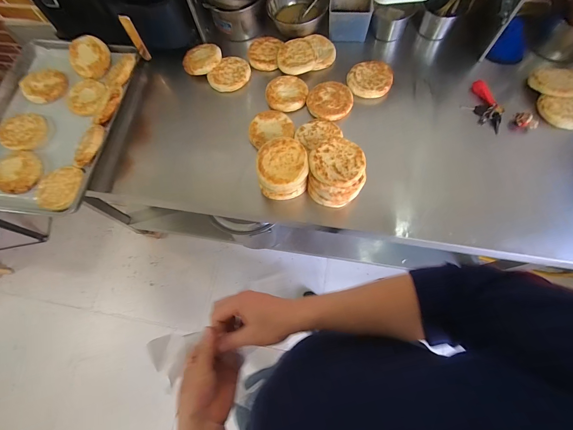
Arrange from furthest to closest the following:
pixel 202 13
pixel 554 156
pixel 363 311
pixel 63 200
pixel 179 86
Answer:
pixel 179 86 > pixel 202 13 > pixel 554 156 > pixel 63 200 > pixel 363 311

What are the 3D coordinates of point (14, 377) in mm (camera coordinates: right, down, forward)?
(-1637, 980, 1691)

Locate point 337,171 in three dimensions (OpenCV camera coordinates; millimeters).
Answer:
(116, -99, 644)

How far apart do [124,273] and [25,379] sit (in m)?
0.900

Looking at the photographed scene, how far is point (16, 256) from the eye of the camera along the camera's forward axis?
1699mm

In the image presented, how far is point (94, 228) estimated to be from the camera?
168.9 centimetres

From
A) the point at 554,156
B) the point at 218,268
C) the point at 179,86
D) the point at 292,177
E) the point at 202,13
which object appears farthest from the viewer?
the point at 218,268

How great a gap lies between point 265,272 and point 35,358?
4.937 feet

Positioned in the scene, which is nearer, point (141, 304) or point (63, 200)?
point (63, 200)

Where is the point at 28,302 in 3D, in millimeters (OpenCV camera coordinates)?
(-1585, 537, 1728)

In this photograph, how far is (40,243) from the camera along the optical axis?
167.1 centimetres

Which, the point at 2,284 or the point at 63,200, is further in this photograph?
the point at 2,284

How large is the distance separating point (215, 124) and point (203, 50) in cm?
34.7

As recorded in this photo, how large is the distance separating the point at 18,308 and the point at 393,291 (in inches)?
91.17

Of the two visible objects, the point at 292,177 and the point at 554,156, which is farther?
the point at 554,156

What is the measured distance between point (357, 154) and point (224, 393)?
54.4 cm

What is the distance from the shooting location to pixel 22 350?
1745 mm

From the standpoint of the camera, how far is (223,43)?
101.3cm

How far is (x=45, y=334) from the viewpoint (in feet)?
5.573

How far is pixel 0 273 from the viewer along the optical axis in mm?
1684

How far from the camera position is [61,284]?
65.55 inches

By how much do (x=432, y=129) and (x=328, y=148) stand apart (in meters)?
0.444

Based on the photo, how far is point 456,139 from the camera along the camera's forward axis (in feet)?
2.871
